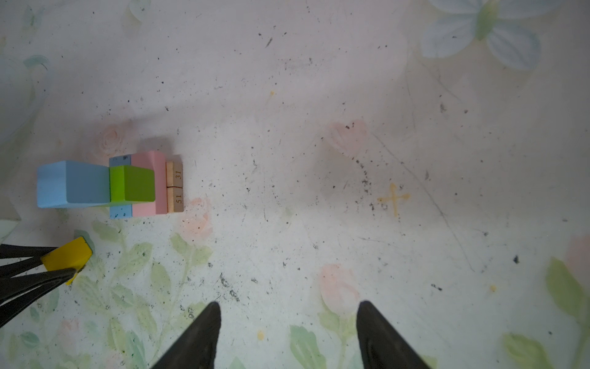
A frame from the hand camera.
Question: Of the two sideways gaps around the light blue brick near (119, 212), is the gap to the left border the smaller one?
Answer: yes

Question: Were the green brick near (132, 180) dragged directly away from the gripper, would it drift left or right in this view?
Answer: left

Question: If someone accidentally deleted half the image and the pink brick near (150, 159) survived, which half went, left or right?
Answer: right

